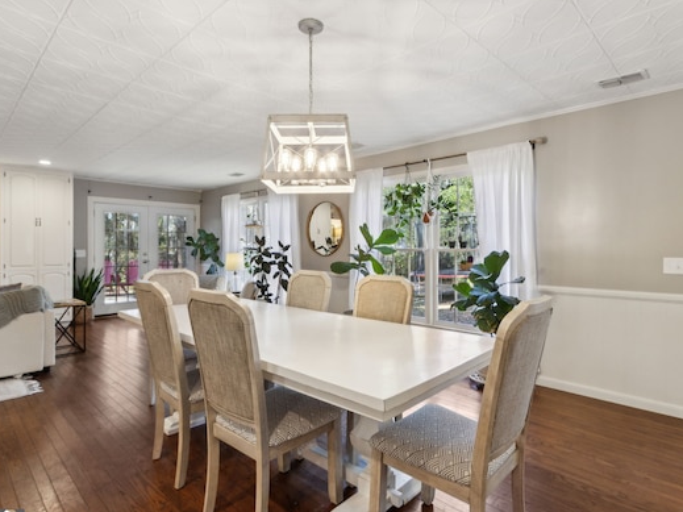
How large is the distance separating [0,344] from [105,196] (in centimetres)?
396

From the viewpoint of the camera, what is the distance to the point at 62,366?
415cm

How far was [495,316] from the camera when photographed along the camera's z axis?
10.2 ft

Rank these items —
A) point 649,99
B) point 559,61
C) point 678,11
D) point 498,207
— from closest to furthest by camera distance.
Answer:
point 678,11 → point 559,61 → point 649,99 → point 498,207

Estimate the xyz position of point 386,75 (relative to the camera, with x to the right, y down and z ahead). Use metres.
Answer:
(0.31, -1.20, 2.60)

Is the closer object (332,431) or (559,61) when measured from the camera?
(332,431)

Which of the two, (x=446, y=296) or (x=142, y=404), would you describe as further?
(x=446, y=296)

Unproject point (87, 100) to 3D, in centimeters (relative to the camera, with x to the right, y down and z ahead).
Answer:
(-197, -121, 316)

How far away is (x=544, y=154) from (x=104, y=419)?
13.3ft

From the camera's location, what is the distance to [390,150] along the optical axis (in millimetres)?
4557

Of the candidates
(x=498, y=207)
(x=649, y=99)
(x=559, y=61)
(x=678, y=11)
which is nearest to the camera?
(x=678, y=11)

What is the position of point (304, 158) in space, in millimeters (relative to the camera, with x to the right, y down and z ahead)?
(-192, -525, 2123)

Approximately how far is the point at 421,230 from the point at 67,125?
11.9 ft

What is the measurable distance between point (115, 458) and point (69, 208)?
517 cm

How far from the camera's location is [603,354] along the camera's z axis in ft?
9.92

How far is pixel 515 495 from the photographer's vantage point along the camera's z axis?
1521mm

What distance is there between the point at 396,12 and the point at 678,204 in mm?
2451

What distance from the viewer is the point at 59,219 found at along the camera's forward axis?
6.16 m

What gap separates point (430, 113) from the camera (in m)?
3.35

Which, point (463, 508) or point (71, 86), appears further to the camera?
point (71, 86)

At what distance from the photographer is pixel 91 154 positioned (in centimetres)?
502

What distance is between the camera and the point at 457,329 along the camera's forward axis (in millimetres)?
3979

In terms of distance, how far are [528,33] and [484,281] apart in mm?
1788
